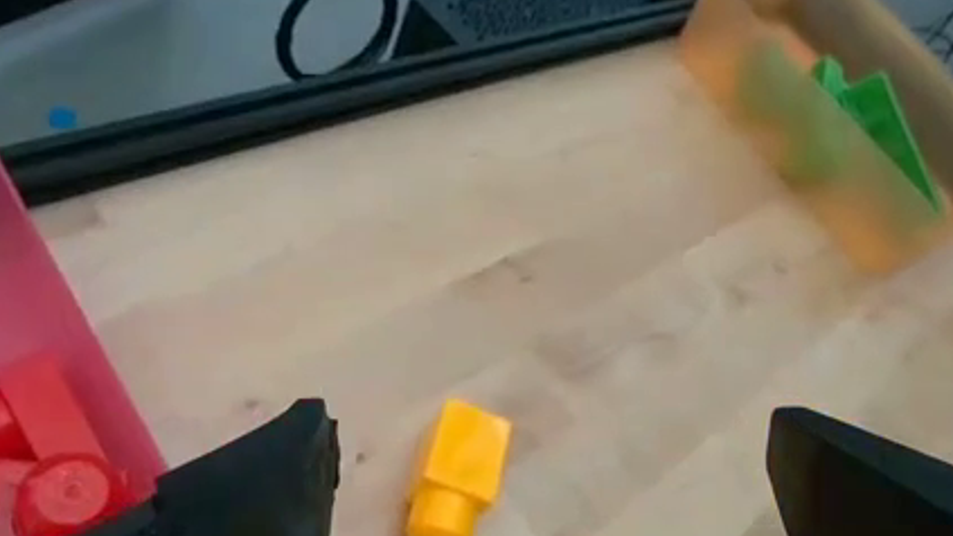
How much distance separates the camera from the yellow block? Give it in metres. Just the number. 0.294
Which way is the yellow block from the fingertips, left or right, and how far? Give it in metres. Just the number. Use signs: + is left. 0.025
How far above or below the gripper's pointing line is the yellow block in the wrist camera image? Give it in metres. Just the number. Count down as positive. 0.103
